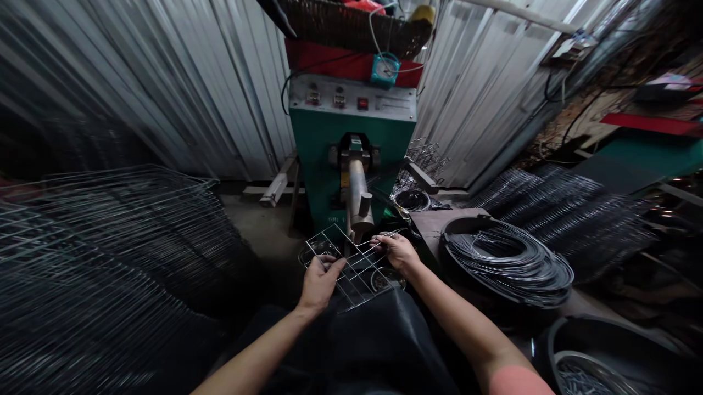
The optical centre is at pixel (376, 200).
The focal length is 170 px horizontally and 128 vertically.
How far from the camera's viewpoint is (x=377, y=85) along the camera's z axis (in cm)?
48.9

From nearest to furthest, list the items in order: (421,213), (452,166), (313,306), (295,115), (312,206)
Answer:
(313,306) → (295,115) → (312,206) → (421,213) → (452,166)

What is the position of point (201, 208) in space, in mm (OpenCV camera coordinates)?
(-458, 28, 456)

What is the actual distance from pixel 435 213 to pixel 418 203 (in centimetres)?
29.0

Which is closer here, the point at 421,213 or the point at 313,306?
the point at 313,306

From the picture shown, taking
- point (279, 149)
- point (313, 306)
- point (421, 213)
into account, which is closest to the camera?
point (313, 306)

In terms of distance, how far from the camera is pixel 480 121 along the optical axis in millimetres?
1195

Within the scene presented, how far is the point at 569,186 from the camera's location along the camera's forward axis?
108.9 cm

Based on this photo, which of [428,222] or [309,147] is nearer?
[309,147]

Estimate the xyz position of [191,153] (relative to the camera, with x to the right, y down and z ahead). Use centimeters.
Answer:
(-119.9, -40.9, 113.4)

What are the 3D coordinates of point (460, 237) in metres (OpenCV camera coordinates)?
(0.341, 0.197, 0.705)

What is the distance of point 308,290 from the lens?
0.292 m

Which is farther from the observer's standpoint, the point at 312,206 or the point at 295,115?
the point at 312,206

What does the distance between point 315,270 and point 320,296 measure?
56 mm

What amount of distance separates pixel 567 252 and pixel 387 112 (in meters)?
1.363

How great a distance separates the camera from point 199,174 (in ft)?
4.382

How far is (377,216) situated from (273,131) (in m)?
0.920

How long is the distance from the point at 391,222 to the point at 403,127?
2.075 ft

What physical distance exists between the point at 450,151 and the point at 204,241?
1.528 meters

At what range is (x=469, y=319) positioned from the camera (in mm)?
272

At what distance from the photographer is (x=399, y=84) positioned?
0.501 m

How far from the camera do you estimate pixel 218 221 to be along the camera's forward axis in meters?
0.506

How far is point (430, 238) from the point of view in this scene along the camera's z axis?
2.350 feet
